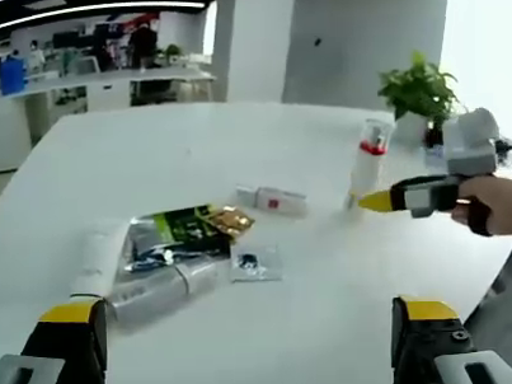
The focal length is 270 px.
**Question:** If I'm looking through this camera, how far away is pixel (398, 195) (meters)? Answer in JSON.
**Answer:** {"value_m": 0.30}

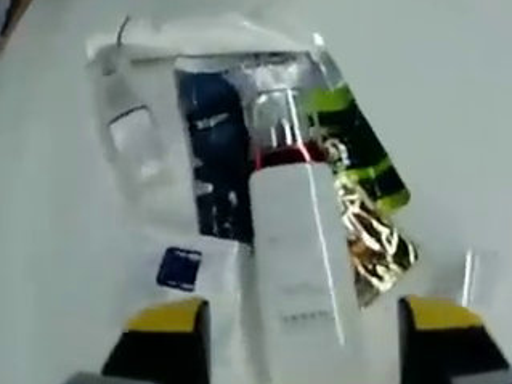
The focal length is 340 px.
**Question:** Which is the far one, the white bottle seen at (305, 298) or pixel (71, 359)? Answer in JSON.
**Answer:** {"value": "pixel (71, 359)"}

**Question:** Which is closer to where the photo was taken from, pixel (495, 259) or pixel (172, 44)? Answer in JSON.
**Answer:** {"value": "pixel (495, 259)"}

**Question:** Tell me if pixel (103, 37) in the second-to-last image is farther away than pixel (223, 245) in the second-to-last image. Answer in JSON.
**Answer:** {"value": true}

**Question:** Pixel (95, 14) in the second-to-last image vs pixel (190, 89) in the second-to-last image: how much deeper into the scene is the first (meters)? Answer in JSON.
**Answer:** {"value_m": 0.53}

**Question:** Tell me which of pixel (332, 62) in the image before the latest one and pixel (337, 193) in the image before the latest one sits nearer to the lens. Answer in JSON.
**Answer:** {"value": "pixel (337, 193) in the image before the latest one"}

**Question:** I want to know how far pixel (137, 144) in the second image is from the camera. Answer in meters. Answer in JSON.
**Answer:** {"value_m": 0.18}

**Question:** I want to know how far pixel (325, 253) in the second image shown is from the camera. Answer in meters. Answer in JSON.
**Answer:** {"value_m": 0.13}

